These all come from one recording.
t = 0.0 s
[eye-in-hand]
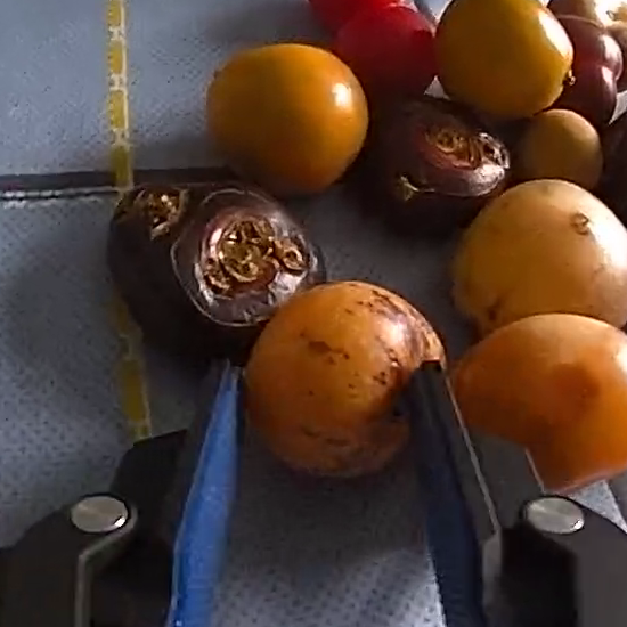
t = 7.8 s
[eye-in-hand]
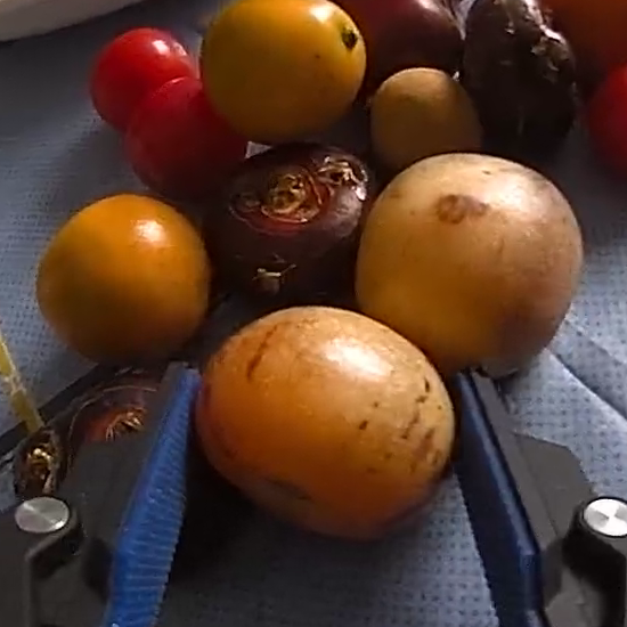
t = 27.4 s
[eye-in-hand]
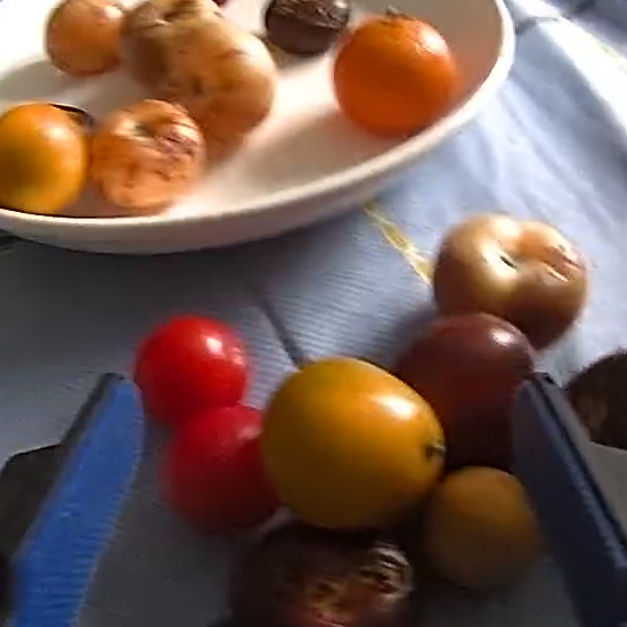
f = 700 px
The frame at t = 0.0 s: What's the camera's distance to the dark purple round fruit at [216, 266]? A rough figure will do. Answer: 139 millimeters, roughly.
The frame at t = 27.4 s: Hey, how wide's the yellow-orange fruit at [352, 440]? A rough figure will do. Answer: Close to 38 millimeters.
